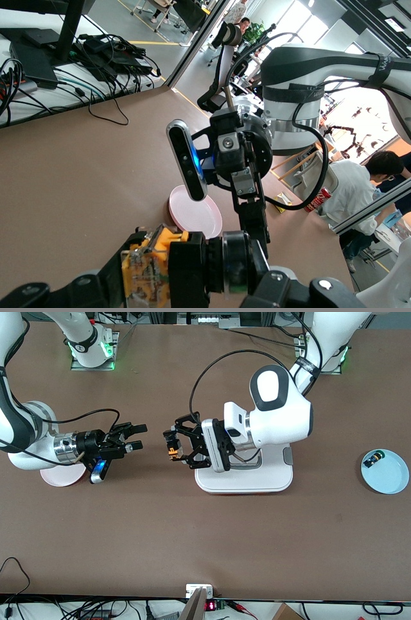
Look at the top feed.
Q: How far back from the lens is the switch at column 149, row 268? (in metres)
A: 0.125 metres
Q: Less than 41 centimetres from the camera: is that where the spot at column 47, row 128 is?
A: no
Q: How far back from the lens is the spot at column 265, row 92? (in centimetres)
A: 40.5 centimetres
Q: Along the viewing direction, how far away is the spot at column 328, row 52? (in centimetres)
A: 36.2 centimetres
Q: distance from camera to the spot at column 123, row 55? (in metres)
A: 1.108 metres
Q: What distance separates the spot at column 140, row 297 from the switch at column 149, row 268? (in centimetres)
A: 1.6 centimetres
